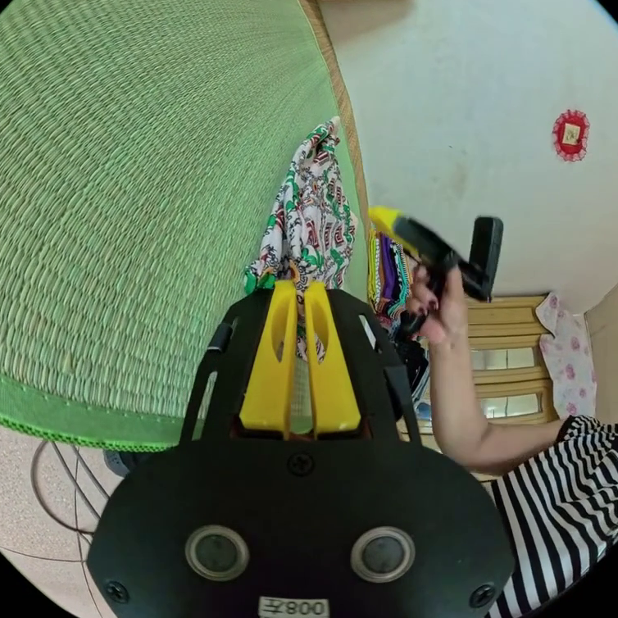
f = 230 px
What's the camera depth reading for point [102, 265] in cm?
Answer: 7.4cm.
What's the straight distance from point [172, 379] over to point [222, 463] in cm?
Answer: 8.2cm.
How far is point [172, 379] from me, looking through this camera in cm?
Answer: 11.1cm.
Can you see whether point [374, 96] or point [203, 271] is farther from the camera?
Answer: Point [374, 96].
I'd like to know which is nearer the camera: point [490, 389] or point [222, 463].
Answer: Point [222, 463].
